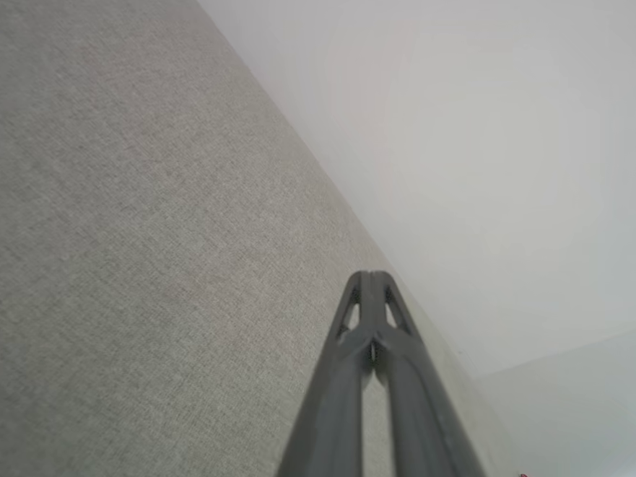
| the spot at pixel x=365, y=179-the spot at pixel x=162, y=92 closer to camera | The spot at pixel x=162, y=92 |
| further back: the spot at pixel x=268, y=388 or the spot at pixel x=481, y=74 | The spot at pixel x=481, y=74 |
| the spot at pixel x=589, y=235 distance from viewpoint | 0.57 meters |
